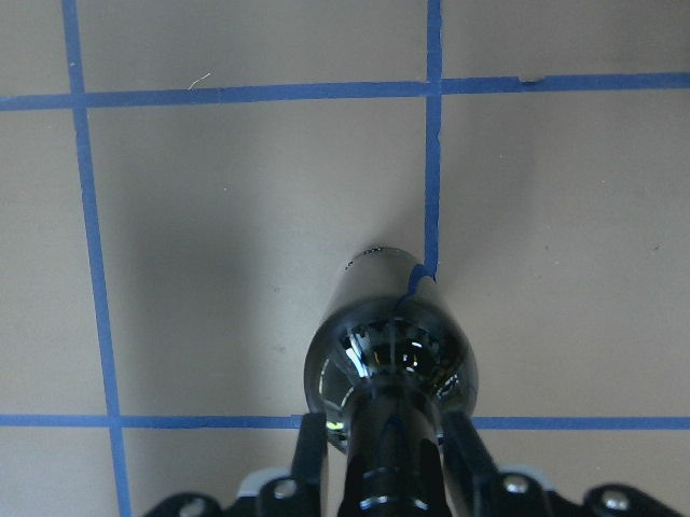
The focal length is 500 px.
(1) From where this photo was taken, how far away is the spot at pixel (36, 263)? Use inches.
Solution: 14.4
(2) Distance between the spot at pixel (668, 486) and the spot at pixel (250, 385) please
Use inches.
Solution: 12.8
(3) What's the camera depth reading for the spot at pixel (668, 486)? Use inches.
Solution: 14.7
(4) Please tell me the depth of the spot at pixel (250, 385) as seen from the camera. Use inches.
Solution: 14.7
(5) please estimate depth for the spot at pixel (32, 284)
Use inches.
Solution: 14.5
